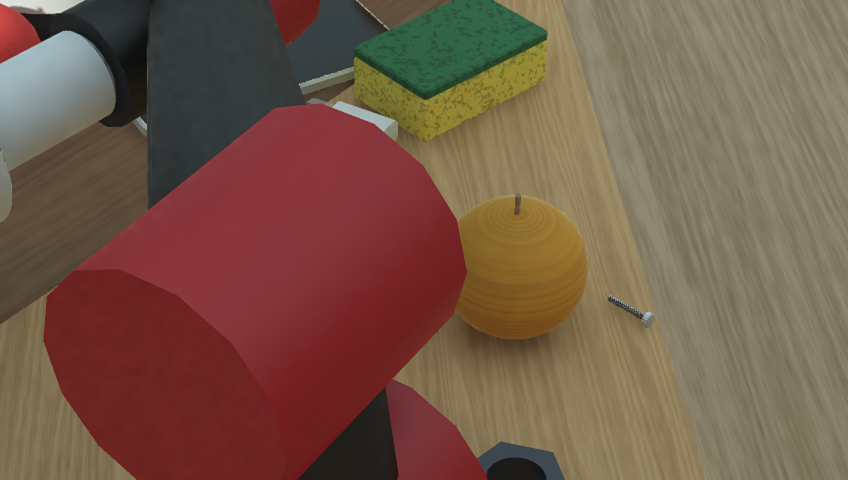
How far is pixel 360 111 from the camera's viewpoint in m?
0.943

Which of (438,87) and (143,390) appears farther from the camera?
(438,87)

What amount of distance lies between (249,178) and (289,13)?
404mm

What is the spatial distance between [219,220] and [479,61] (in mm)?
538

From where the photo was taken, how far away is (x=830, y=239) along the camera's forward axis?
1896mm

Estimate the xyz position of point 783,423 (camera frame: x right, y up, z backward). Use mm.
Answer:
(337, -172, -1679)

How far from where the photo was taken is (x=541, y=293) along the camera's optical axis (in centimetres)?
78.7

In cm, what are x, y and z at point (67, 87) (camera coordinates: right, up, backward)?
(-15.2, 6.5, -76.5)

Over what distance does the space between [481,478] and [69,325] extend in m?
0.132

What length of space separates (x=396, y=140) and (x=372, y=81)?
0.036 meters

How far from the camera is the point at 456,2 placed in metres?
0.993

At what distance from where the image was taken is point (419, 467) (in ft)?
1.598

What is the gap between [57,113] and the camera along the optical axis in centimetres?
76.3

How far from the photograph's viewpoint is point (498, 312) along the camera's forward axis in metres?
0.791

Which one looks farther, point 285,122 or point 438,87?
point 438,87

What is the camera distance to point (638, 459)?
0.765 meters

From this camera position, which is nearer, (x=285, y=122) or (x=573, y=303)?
(x=285, y=122)
